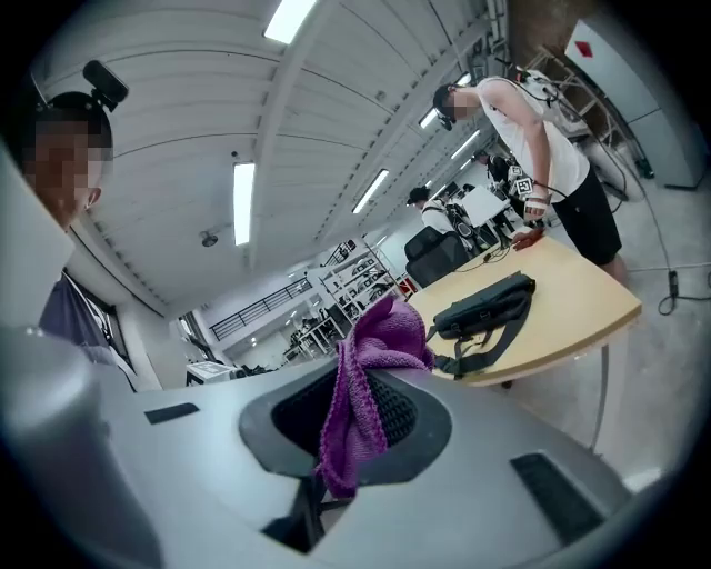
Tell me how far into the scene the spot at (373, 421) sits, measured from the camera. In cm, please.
7.9 centimeters.
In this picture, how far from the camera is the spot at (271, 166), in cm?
178.0 centimeters.
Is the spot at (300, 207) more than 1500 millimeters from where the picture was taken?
Yes.
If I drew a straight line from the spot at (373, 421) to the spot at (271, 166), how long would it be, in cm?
252.5 centimeters.
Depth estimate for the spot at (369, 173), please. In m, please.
2.879 meters.
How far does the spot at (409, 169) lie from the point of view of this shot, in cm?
376.8 centimeters.
